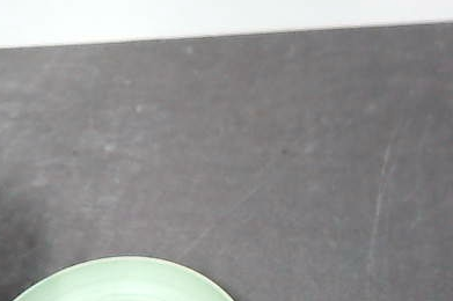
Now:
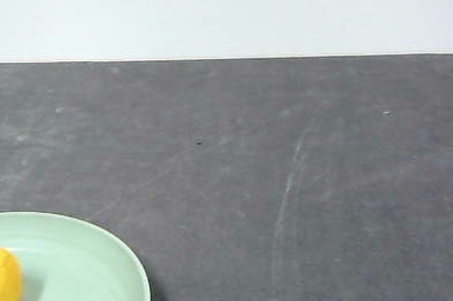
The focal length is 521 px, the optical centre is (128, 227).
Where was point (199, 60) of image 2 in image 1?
[276, 32]
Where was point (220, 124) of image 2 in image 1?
[304, 125]
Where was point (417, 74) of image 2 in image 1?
out of view
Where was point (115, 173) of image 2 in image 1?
[205, 192]
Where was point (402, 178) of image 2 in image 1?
out of view
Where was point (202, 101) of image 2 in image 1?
[283, 93]
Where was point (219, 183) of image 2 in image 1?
[308, 205]
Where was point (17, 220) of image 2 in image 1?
[128, 264]
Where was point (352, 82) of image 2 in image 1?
[442, 62]
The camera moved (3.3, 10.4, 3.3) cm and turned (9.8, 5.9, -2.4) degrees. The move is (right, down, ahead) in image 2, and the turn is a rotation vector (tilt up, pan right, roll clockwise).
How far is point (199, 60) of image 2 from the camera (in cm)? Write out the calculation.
Match in image 1: (276, 32)
Lens distortion: small
Corrected for the turn = (276, 32) rotated by (-9.8, -5.9, 2.4) degrees = (220, 136)
Shift in y = 136 - 60 = 76 px
Pixels from centre = 136 - 227 = -91 px
Depth = (focal length * move down - pixels from centre * move ahead) / shift = (521 * 10.4 - (-91) * 3.3) / 76 = (5418.4 - (-300.3)) / 76 = 5718.7 / 76 = 75.2 cm
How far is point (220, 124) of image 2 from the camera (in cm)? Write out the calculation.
Match in image 1: (304, 125)
Lens distortion: small
Corrected for the turn = (304, 125) rotated by (-9.8, -5.9, 2.4) degrees = (246, 223)
Shift in y = 223 - 124 = 99 px
Pixels from centre = 223 - 227 = -4 px
Depth = (focal length * move down - pixels from centre * move ahead) / shift = (521 * 10.4 - (-4) * 3.3) / 99 = (5418.4 - (-13.2)) / 99 = 5431.6 / 99 = 54.9 cm
